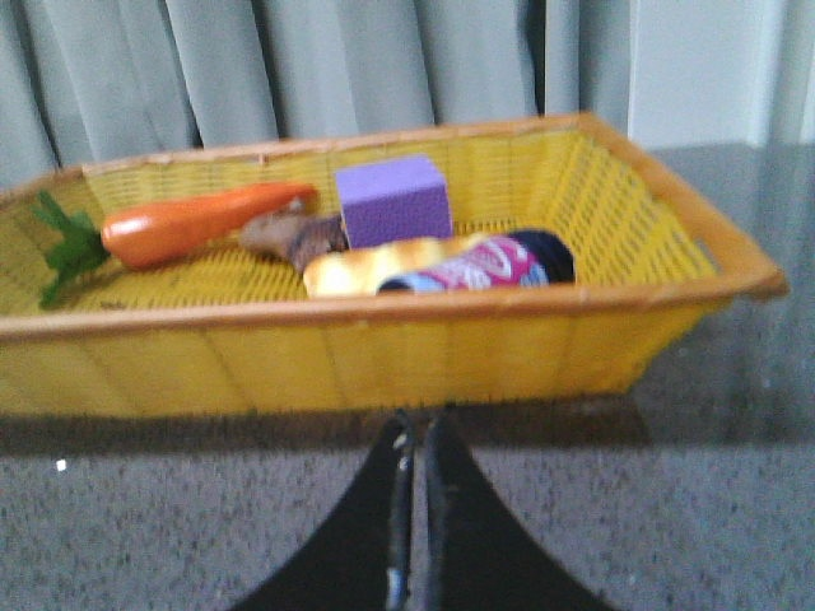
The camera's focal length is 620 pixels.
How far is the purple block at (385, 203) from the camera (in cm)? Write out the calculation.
Physical size ~ 5.7 cm
Edge pixels: (343, 211), (446, 193)
Size in pixels = sqrt((446 - 343)**2 + (211 - 193)**2) = 105 px
Distance = focal length * physical size / size in pixels = 620 * 5.7 / 105 = 33.7 cm
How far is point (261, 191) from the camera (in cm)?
43.1
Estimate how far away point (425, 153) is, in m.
0.442
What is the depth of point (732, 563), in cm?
18.4
